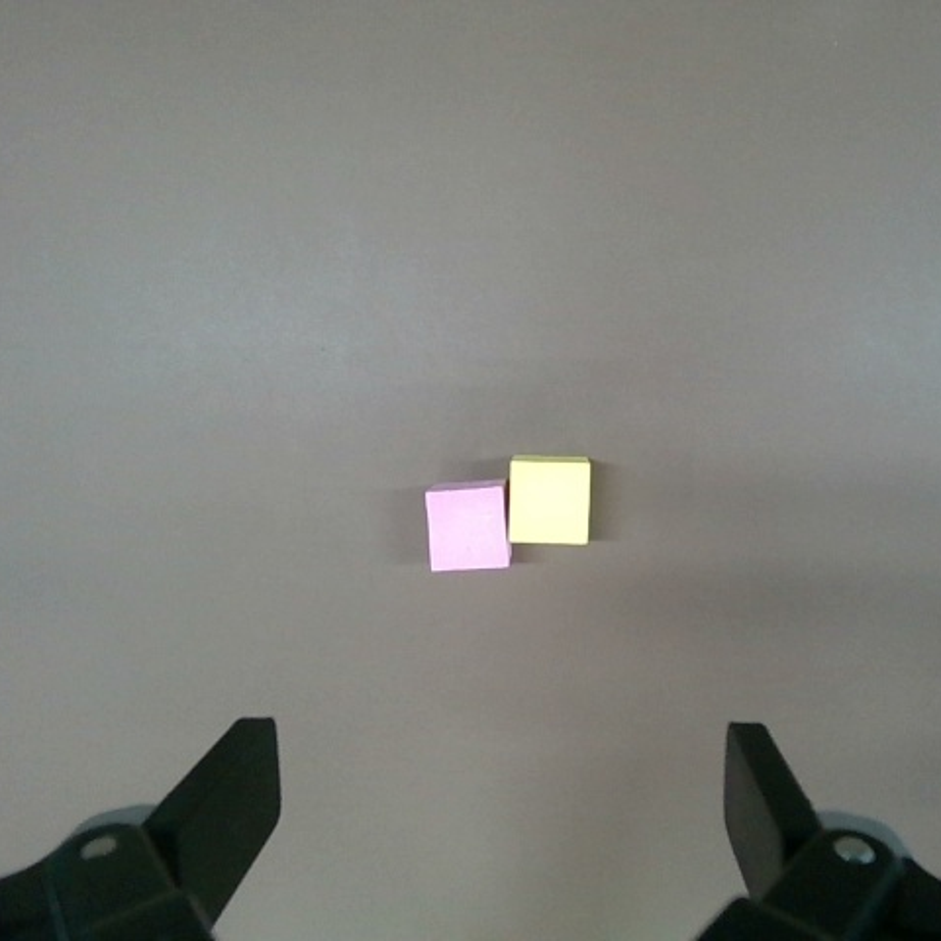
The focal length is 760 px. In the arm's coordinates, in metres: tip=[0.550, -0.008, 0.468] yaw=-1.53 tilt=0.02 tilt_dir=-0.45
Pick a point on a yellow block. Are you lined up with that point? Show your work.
Yellow block: at (549, 489)
Spot straight below the gripper: (532, 520)
Gap right in the image ≈ 0.013 m
Gap up in the image ≈ 0.024 m
Image right, in the arm's axes = (cos(yaw), sin(yaw)) = (cos(-1.53), sin(-1.53)) = (0.041, -0.999)
Image up, in the arm's axes = (-sin(yaw), cos(yaw)) = (0.999, 0.041)
Move = gap right × image right + gap up × image up = 0.013 × (0.041, -0.999) + 0.024 × (0.999, 0.041) = (0.025, -0.012) m
Target = tip + move = (0.550, -0.008) + (0.025, -0.012) = (0.575, -0.020) m
Length of the move = √(0.025² + (-0.012)²) = 0.028 m
Lined up (within 0.02 m)? 0.028 ≥ 0.02, so no
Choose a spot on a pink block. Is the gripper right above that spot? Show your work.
Pink block: at (467, 514)
Spot straight below the gripper: (532, 520)
Gap right in the image ≈ -0.049 m
Gap up in the image ≈ 0.006 m
Image right, in the arm's axes = (cos(yaw), sin(yaw)) = (cos(-1.53), sin(-1.53)) = (0.041, -0.999)
Image up, in the arm's axes = (-sin(yaw), cos(yaw)) = (0.999, 0.041)
Move = gap right × image right + gap up × image up = -0.049 × (0.041, -0.999) + 0.006 × (0.999, 0.041) = (0.004, 0.049) m
Target = tip + move = (0.550, -0.008) + (0.004, 0.049) = (0.554, 0.041) m
Length of the move = √(0.004² + 0.049²) = 0.049 m
Lined up (within 0.02 m)? 0.049 ≥ 0.02, so no
